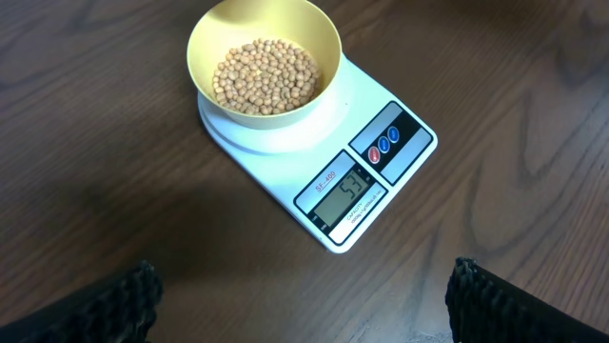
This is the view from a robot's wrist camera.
Which is nearer to the fingertips of the gripper, the white scale located at <333, 163> or the pale yellow bowl located at <242, 20>?
The white scale.
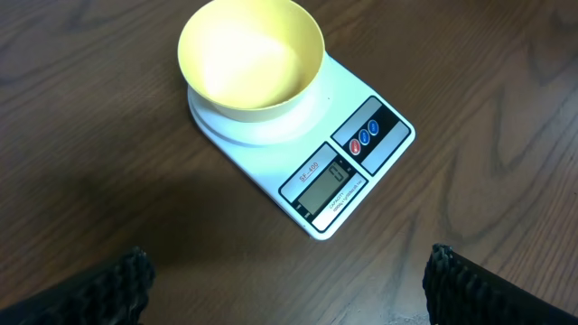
Which is nearer to the fingertips of the gripper, the white scale located at <316, 154> or the pale yellow bowl located at <251, 45>?
The white scale.
